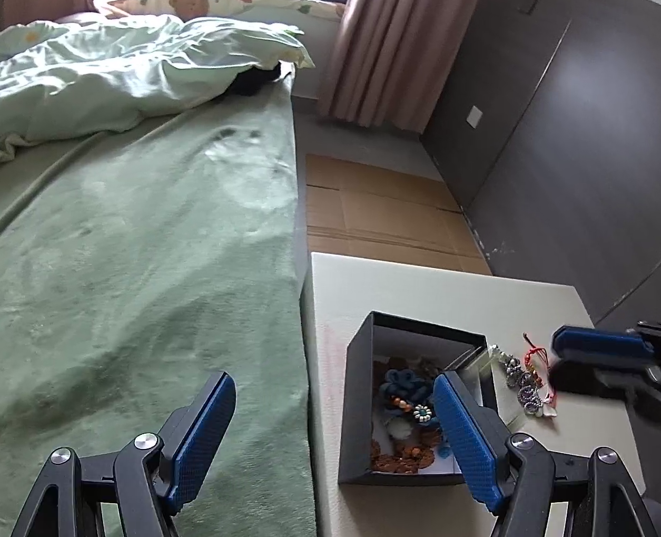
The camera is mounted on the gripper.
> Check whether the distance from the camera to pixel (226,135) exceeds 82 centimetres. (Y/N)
N
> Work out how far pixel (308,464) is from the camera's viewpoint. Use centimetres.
20.4
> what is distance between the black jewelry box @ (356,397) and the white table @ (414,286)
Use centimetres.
16.4
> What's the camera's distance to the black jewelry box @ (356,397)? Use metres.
0.213
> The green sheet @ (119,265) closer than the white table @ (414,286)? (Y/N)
Y
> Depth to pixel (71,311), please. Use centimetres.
21.9
